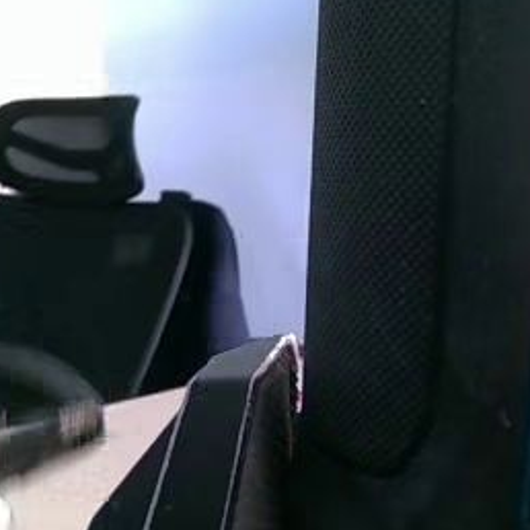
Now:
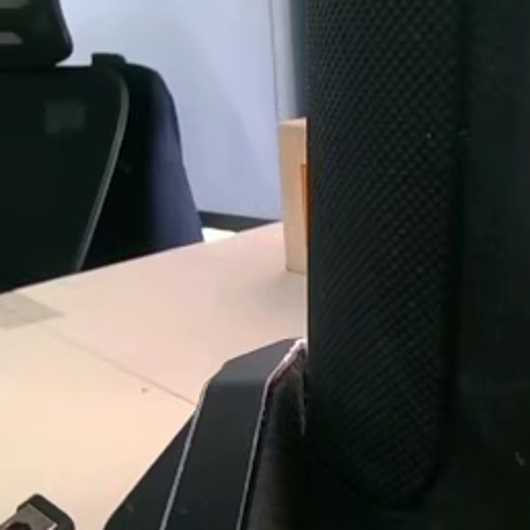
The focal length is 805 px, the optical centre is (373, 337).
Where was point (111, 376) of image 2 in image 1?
hidden
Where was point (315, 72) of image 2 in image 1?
on the gripper
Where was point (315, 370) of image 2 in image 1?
on the gripper
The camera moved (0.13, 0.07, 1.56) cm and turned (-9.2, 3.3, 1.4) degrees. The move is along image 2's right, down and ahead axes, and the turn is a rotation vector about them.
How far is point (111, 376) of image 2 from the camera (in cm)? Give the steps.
In image 1: hidden, so can't triangulate
Depth by eye ~ 51.8 cm
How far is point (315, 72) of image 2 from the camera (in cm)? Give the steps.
In image 1: it moves with the camera, so can't triangulate
Depth by eye ~ 7.0 cm
